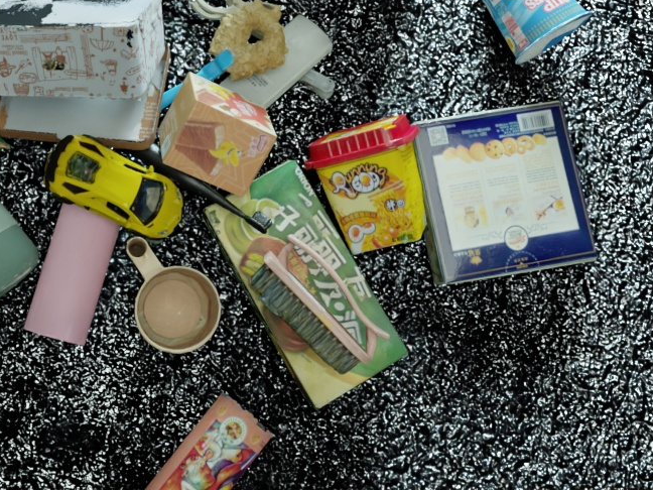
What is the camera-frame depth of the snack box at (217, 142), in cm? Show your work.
Opposite edges: (167, 111), (265, 161)
Physical size across the line of sight ≈ 11.4 cm
Apparent size = √((265 − 167)² + (161 − 111)²) = 110 px
Focal length ≈ 920 px
Distance = focal length × physical size ÷ apparent size = 920 × 11.4 ÷ 110 = 95.3 cm
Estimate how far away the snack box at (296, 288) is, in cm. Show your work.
Opposite edges: (251, 184), (365, 381)
Physical size across the line of sight ≈ 24.3 cm
Apparent size = √((365 − 251)² + (381 − 184)²) = 228 px
Distance = focal length × physical size ÷ apparent size = 920 × 24.3 ÷ 228 = 98.1 cm
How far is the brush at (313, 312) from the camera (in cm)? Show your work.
Opposite edges: (263, 255), (373, 357)
Physical size across the line of sight ≈ 14.9 cm
Apparent size = √((373 − 263)² + (357 − 255)²) = 150 px
Distance = focal length × physical size ÷ apparent size = 920 × 14.9 ÷ 150 = 91.4 cm
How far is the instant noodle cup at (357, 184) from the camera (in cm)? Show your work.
Opposite edges: (358, 125), (389, 246)
Physical size across the line of sight ≈ 13.4 cm
Apparent size = √((389 − 358)² + (246 − 125)²) = 125 px
Distance = focal length × physical size ÷ apparent size = 920 × 13.4 ÷ 125 = 98.6 cm
